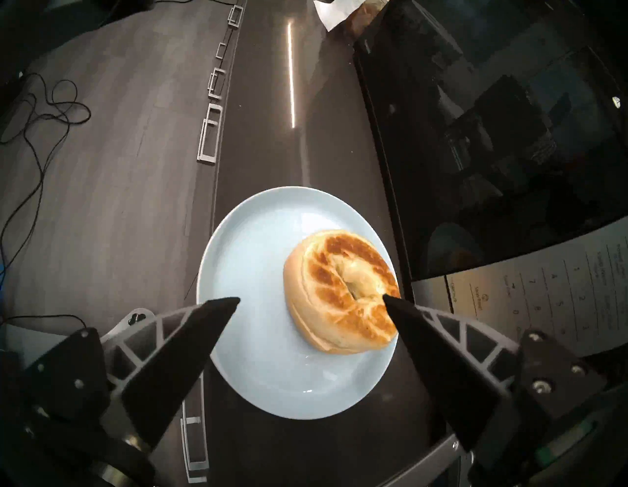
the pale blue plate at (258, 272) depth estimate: 0.187 meters.
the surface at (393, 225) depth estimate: 0.286 meters.
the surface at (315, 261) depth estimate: 0.171 meters.
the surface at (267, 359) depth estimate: 0.166 meters.
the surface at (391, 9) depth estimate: 0.309 meters.
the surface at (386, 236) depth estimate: 0.277 meters.
